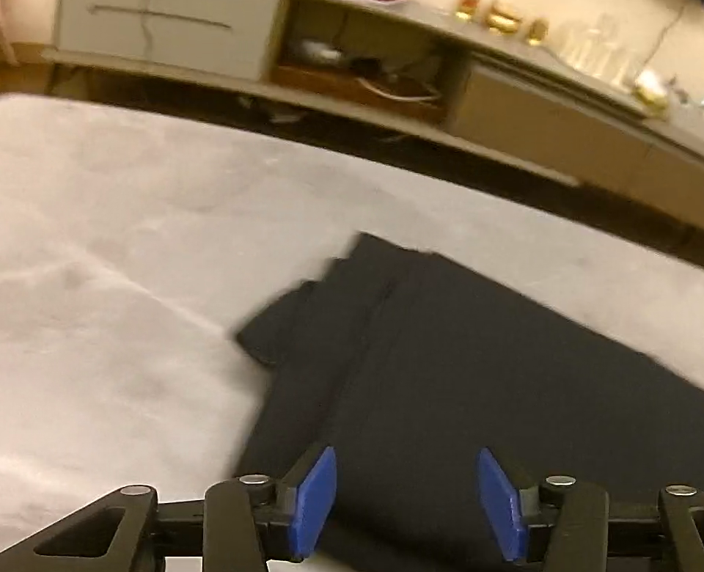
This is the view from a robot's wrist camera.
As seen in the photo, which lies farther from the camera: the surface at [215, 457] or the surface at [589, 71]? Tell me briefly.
The surface at [589, 71], by depth.
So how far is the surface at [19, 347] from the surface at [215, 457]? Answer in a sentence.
I'd say 9.9 centimeters.
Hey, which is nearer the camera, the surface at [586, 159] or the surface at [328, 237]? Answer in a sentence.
That would be the surface at [328, 237].
